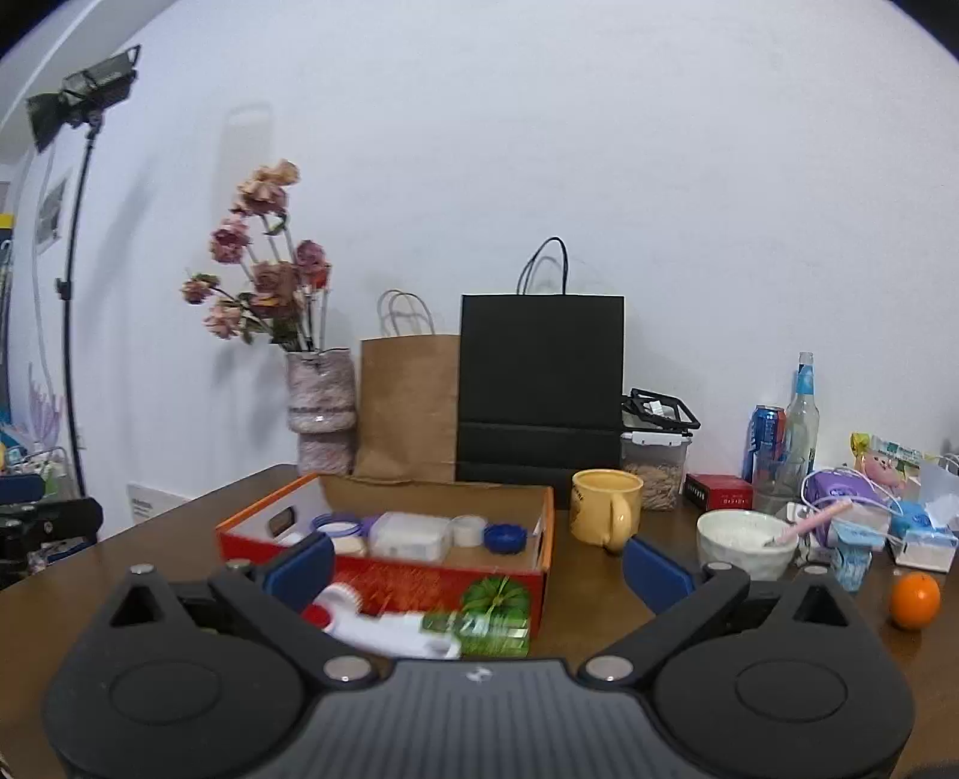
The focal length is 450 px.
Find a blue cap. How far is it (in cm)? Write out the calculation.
Location: (505, 538)
Endpoints: (483, 539), (527, 539)
Apparent size = 527 - 483 = 44 px
Physical size: about 5.4 cm
Distance from the camera = focal length * physical size / apparent size = 450 * 5.4 / 44 = 55.2 cm
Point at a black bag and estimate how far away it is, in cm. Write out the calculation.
Location: (539, 390)
Endpoints: (458, 397), (622, 402)
Apparent size = sqrt((622 - 458)^2 + (402 - 397)^2) = 164 px
Physical size: about 25.3 cm
Distance from the camera = focal length * physical size / apparent size = 450 * 25.3 / 164 = 69.4 cm
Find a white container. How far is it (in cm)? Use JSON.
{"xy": [410, 535], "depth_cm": 49.5}
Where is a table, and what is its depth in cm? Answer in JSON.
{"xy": [599, 606], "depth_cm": 41.1}
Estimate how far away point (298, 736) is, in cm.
4.0
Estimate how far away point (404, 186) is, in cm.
76.6
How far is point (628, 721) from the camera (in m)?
0.04
